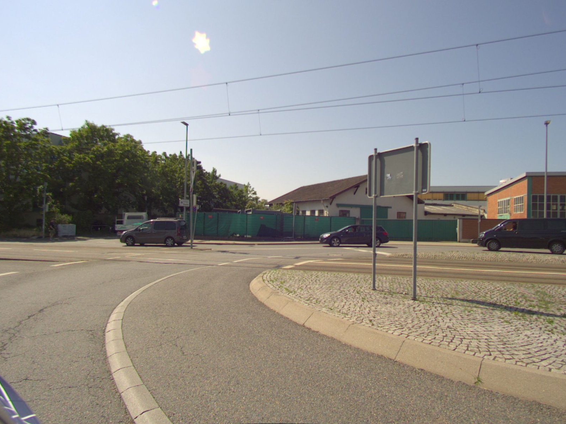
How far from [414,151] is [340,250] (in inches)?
643

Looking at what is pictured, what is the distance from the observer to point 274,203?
5734 cm

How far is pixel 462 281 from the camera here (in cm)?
1001

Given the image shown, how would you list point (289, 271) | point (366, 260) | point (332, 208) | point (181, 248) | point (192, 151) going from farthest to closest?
point (332, 208) → point (181, 248) → point (192, 151) → point (366, 260) → point (289, 271)

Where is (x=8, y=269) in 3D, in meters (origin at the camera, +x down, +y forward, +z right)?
(1.86, 11.59, -9.08)

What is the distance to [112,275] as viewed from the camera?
1036 centimetres

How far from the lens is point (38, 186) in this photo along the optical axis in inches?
1239

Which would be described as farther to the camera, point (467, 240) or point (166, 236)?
point (467, 240)

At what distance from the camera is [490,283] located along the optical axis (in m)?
8.92

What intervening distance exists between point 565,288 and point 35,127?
4001 centimetres

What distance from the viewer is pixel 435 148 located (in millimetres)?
5885

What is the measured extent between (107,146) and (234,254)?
25622 millimetres

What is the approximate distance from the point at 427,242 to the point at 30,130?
121 ft

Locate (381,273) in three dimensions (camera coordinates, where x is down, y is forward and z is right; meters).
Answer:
(1.98, 11.65, 3.25)

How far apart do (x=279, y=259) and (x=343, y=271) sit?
436 centimetres

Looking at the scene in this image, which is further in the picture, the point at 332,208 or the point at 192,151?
the point at 332,208

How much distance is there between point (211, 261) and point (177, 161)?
39892mm

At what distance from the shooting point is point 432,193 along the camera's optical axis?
5.87m

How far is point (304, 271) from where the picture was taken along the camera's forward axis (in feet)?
39.5

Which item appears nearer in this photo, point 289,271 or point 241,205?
point 289,271

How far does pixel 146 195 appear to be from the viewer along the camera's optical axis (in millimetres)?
45102

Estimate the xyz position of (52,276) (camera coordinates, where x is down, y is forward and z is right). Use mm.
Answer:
(1778, 9926, -6515)

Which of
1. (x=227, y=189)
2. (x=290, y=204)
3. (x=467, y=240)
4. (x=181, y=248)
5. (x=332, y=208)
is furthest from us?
(x=227, y=189)
